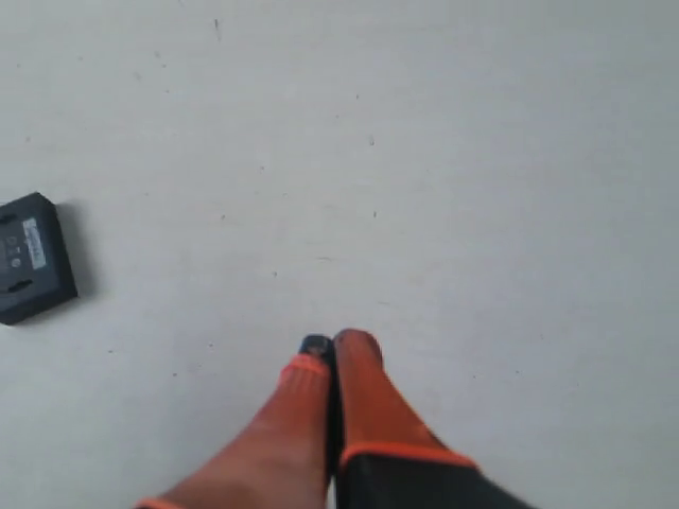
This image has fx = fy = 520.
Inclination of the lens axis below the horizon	71°
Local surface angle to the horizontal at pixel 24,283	2°
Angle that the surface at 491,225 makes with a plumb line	90°
